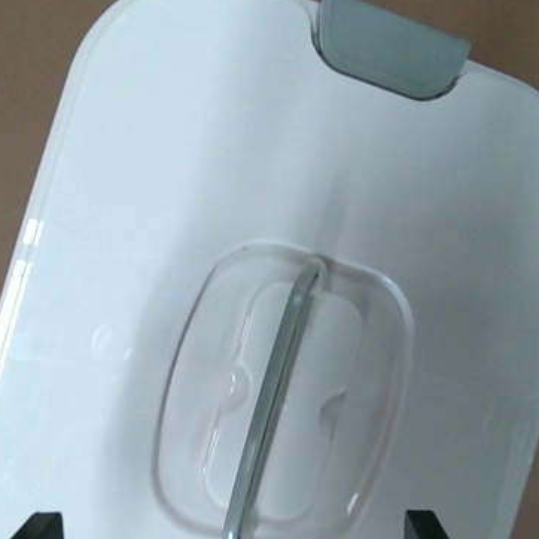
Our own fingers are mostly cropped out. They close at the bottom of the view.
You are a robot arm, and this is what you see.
Query: What is the full left/right, up/down, forward/back move of the jaws toward the grey clip seen at [371, 43], in centimetres? Positive means right and up and forward.
Result: +5.1, +16.3, +8.4
